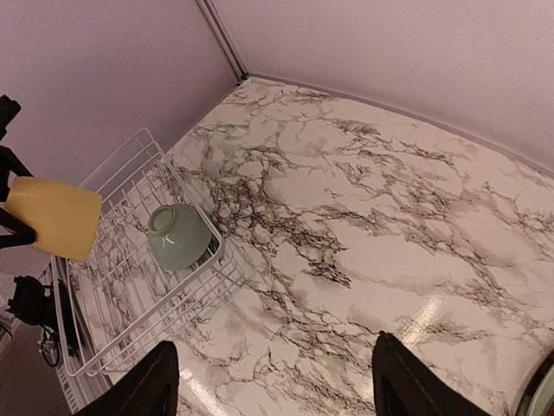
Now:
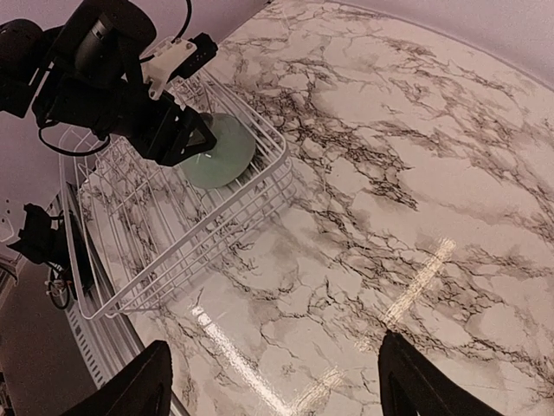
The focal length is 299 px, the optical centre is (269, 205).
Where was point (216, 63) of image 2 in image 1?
[187, 149]
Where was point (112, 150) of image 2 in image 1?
[98, 228]
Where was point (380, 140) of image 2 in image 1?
[320, 224]
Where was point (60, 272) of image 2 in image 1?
[51, 334]
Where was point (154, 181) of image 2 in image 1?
[132, 259]
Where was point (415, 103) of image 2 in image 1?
[355, 185]
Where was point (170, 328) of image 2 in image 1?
hidden
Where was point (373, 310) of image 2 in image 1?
[308, 377]
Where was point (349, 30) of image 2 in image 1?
[303, 114]
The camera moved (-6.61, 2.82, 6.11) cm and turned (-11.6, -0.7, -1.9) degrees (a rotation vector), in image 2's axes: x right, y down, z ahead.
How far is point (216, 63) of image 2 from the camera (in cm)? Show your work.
In image 1: (187, 149)
Lens distortion: too large to triangulate
Depth by eye ≈ 57.6 cm
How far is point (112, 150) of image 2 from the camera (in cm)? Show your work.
In image 1: (98, 228)
Lens distortion: too large to triangulate
Depth by eye ≈ 58.8 cm
